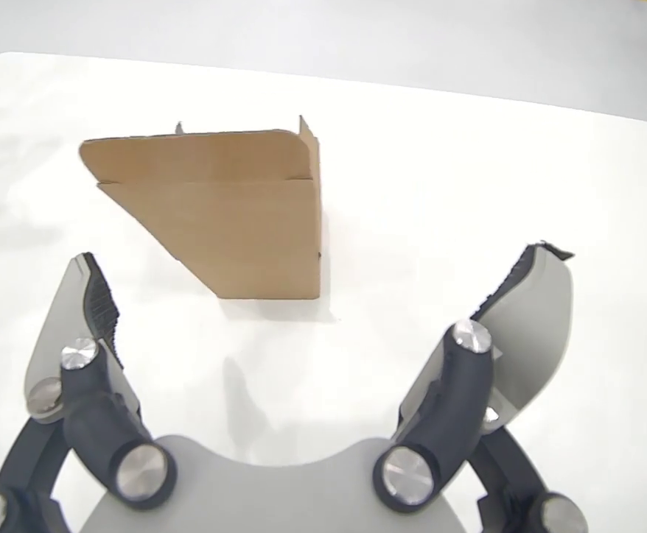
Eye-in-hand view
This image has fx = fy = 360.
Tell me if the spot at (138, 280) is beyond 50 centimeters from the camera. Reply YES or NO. NO
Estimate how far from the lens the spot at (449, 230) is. 28.1 centimeters
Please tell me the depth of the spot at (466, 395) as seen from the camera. 7.0 centimeters
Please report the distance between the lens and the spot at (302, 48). 123.8 centimeters
